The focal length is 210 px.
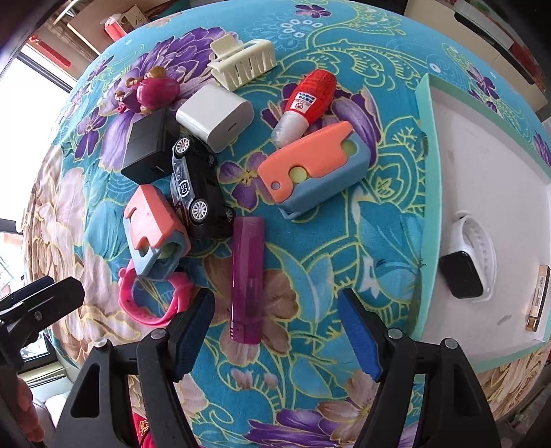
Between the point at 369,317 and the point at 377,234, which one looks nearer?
the point at 369,317

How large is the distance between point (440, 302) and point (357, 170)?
0.368ft

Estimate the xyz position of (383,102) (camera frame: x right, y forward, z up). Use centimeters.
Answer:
(9.0, 13.2, 11.1)

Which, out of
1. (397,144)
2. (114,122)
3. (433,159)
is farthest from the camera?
(114,122)

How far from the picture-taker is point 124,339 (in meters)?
0.137

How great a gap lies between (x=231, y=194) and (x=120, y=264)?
4.41 inches

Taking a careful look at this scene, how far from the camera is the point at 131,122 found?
15.4 centimetres

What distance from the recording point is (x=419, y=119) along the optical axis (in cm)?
12.6

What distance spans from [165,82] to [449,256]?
0.822 ft

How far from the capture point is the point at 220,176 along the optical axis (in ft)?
0.455

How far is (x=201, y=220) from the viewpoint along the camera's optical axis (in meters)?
0.104

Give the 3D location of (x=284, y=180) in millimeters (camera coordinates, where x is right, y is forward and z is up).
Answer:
(6, 115, 32)

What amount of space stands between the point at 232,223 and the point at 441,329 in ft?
0.562

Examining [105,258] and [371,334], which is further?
[105,258]

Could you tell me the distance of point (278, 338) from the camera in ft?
0.409

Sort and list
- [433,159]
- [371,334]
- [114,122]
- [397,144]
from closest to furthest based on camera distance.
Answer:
[371,334]
[433,159]
[397,144]
[114,122]

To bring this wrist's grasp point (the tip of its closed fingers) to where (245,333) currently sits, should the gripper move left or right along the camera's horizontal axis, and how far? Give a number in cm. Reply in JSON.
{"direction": "left", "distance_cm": 1.9}

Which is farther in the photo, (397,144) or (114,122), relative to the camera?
(114,122)

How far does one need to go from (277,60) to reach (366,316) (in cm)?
20.8

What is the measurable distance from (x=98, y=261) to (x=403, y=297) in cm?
25.1

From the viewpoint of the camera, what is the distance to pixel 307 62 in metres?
0.139

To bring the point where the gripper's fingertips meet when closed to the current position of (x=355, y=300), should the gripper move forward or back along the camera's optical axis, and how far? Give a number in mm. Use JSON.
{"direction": "back", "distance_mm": 28}

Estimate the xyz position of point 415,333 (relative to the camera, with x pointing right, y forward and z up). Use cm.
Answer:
(8.2, 9.3, -5.6)

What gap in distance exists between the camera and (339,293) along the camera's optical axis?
0.402 ft

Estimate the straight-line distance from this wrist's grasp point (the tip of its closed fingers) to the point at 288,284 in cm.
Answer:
1.0

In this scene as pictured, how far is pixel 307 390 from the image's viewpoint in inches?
4.65

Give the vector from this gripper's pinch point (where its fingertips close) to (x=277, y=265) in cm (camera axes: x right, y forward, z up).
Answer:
(0.1, 0.0, 1.9)
